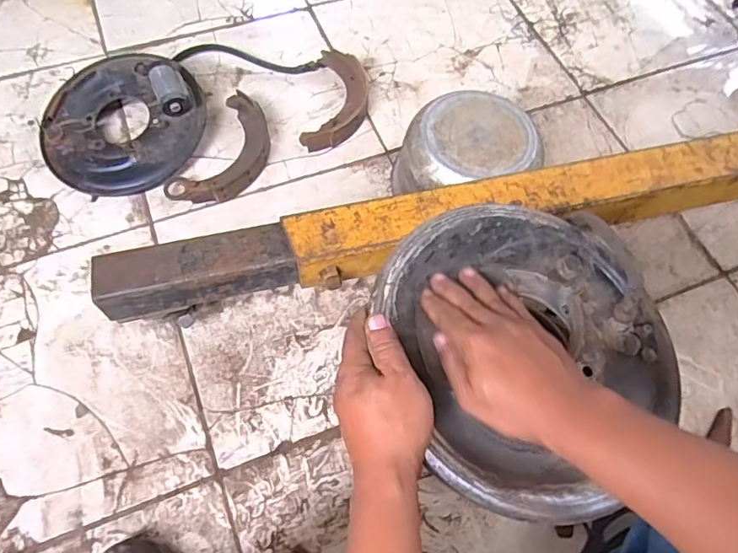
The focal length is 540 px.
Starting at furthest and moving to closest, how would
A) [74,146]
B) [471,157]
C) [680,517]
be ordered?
1. [74,146]
2. [471,157]
3. [680,517]

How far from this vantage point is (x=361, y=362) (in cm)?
40.1

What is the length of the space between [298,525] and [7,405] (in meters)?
0.416

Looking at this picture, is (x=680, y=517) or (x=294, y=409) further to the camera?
(x=294, y=409)

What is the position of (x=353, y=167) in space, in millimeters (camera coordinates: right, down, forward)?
(-26, -184, 906)

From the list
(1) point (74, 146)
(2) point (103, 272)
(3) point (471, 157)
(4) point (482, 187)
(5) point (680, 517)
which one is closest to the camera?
(5) point (680, 517)

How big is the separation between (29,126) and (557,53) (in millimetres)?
961

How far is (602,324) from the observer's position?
48.7 cm

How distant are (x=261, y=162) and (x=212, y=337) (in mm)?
297

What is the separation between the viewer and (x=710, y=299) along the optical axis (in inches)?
32.57

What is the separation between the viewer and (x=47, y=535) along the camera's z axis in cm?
63.7

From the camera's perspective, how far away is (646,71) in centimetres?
102.7

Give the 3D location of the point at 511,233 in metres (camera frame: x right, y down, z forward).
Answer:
(0.136, -0.041, 0.514)

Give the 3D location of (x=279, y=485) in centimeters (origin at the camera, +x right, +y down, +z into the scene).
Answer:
(-11.3, 26.3, 67.6)

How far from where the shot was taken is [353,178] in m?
0.893

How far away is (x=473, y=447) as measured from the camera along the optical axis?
42.9cm

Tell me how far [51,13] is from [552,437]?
3.787ft

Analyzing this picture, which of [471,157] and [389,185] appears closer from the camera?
[471,157]

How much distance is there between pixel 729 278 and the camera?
2.779 feet

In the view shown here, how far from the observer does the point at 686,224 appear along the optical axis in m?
0.881

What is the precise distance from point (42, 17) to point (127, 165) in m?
0.444

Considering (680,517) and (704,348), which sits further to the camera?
(704,348)

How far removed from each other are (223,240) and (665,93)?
0.865m
